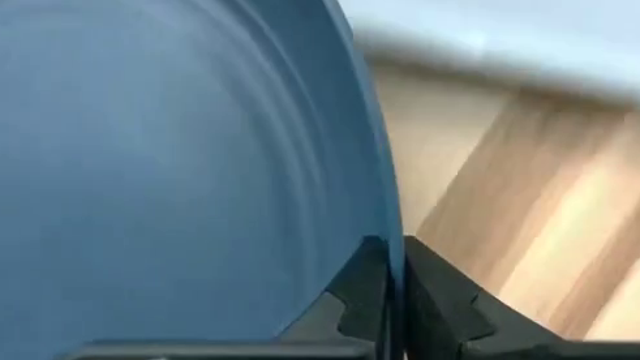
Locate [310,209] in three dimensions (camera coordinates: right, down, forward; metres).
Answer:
(-0.002, 0.009, 0.126)

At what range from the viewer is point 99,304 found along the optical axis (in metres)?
0.143

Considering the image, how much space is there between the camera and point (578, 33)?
166 mm

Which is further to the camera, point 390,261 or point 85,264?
point 85,264

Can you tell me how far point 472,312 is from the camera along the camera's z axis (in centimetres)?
6.4

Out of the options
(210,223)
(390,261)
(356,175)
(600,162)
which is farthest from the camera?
(600,162)

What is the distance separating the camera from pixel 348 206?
118 millimetres

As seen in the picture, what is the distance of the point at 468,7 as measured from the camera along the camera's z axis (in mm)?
168

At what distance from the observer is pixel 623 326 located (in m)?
0.174

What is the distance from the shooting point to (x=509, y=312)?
64mm

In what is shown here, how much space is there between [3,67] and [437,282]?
153 millimetres

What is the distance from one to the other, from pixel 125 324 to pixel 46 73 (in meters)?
0.085

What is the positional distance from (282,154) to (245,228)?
0.026 meters

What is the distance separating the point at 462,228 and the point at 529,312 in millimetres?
48

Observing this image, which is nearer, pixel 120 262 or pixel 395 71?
pixel 120 262

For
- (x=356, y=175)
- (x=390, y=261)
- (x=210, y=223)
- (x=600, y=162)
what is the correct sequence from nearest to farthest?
(x=390, y=261) < (x=356, y=175) < (x=210, y=223) < (x=600, y=162)

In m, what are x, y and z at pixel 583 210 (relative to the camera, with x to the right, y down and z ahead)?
(0.113, 0.013, 0.172)

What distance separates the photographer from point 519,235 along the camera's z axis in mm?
173

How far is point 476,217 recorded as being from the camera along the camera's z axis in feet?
0.571

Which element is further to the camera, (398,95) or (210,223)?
(398,95)

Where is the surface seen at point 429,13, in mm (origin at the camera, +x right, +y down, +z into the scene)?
(45, -68, 169)

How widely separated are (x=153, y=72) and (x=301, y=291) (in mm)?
82

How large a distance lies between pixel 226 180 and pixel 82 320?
68 millimetres
